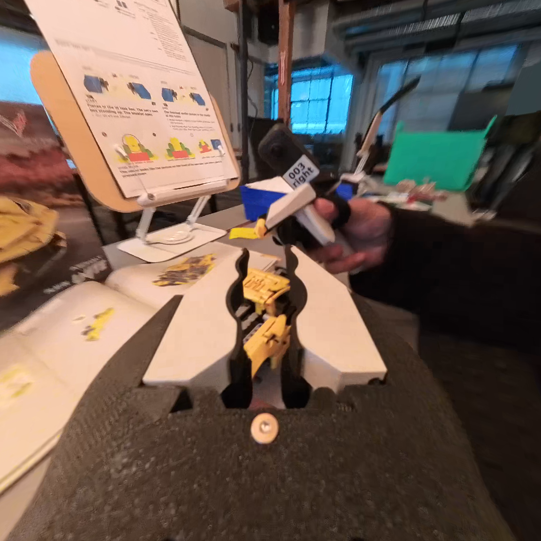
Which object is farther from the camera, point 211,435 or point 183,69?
point 183,69

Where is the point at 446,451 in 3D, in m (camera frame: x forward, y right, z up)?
(0.050, 0.038, -0.039)

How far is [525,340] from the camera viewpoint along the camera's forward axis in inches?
9.57

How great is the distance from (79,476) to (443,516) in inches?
2.69

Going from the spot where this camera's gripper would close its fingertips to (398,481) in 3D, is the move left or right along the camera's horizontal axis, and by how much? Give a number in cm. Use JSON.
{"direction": "right", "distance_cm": 2.4}

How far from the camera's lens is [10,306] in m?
0.306

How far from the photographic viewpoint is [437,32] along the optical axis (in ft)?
13.715

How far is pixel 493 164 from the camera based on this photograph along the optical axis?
2760mm

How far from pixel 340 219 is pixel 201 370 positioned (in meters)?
0.197

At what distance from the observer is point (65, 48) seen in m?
0.338

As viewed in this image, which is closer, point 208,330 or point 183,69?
point 208,330

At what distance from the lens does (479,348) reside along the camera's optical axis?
256mm

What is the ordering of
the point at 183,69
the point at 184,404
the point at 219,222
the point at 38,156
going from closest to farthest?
the point at 184,404 < the point at 38,156 < the point at 183,69 < the point at 219,222

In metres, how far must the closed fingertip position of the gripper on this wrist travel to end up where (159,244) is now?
0.476

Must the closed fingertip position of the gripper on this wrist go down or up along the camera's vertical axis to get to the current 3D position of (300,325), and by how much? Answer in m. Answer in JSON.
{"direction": "down", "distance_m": 0.034}

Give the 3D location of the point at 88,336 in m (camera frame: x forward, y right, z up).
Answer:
(0.264, -0.211, -0.076)

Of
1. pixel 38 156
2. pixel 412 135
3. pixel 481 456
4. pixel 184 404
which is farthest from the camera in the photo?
pixel 412 135

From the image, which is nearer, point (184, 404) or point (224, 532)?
point (224, 532)

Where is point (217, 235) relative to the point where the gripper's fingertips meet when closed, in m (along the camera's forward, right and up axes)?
(0.451, -0.141, 0.080)

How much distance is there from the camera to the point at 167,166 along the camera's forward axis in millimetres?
441

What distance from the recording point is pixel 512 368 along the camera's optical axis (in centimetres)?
23.2

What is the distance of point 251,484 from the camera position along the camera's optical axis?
4.2 cm

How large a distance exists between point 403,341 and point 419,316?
0.314m

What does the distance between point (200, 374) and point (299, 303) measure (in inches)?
2.23

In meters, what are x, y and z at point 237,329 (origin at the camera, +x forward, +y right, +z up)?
(0.078, -0.012, -0.020)

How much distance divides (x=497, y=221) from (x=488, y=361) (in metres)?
0.832

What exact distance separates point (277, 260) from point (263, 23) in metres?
6.367
